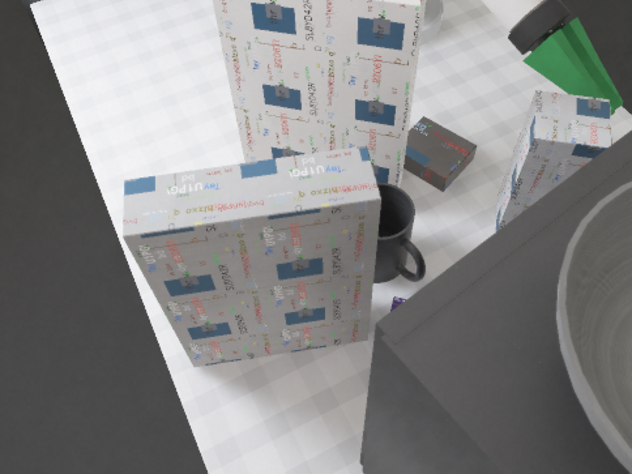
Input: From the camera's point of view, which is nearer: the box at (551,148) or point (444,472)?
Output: Point (444,472) is closest.
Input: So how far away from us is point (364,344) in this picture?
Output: Roughly 697 mm.
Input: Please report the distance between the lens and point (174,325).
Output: I'd say 594 mm.
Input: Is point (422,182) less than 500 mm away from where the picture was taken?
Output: no
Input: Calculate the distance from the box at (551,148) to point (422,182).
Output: Around 225 mm.
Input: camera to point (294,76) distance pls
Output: It's roughly 638 mm from the lens.
